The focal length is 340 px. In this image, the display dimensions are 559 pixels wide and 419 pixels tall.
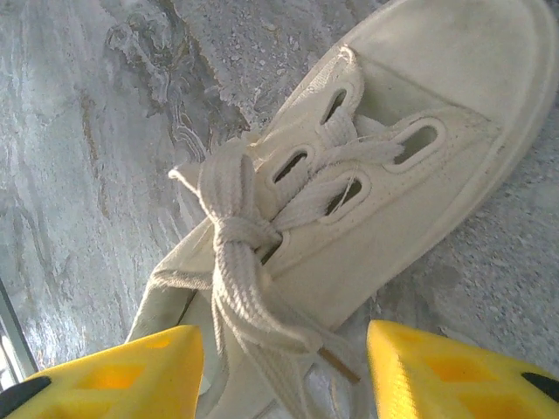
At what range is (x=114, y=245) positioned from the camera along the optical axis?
0.895ft

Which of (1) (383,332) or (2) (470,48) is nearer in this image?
(1) (383,332)

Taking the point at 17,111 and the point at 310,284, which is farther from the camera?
the point at 17,111

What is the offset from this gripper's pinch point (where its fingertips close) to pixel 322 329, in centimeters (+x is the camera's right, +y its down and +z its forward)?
(1.4, 0.8, 3.0)

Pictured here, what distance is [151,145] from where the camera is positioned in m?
0.260

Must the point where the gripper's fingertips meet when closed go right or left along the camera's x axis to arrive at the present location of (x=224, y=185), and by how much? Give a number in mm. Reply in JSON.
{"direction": "left", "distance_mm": 21}

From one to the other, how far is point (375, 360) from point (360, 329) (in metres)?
0.095

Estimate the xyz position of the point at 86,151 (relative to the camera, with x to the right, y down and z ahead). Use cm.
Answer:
(-17.0, -5.1, 29.8)

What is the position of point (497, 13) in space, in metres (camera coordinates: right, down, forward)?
(0.071, -0.065, 0.111)

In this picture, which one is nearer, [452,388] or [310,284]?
[452,388]

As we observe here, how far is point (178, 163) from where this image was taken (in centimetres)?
24.5

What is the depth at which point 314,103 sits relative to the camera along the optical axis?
5.74 inches

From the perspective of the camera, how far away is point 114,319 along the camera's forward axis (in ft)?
0.879

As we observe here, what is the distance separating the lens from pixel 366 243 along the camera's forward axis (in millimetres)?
123

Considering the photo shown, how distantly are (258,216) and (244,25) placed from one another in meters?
0.163

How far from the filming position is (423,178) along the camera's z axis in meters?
0.119

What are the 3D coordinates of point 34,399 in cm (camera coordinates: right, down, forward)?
(-4.3, 3.3, 5.8)

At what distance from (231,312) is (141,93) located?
0.735 feet

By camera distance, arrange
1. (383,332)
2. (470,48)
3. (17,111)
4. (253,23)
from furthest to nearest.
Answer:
(17,111) > (253,23) > (470,48) > (383,332)

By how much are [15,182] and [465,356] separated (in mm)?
430

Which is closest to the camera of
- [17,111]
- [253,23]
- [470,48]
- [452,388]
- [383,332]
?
[452,388]

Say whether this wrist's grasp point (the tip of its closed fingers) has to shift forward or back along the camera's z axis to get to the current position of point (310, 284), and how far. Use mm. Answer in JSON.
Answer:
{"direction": "forward", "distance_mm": 29}

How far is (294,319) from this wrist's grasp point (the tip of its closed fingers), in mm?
21

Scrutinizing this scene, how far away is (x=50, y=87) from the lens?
1.093ft

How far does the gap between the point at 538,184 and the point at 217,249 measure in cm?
13.8

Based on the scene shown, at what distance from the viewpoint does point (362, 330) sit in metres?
0.177
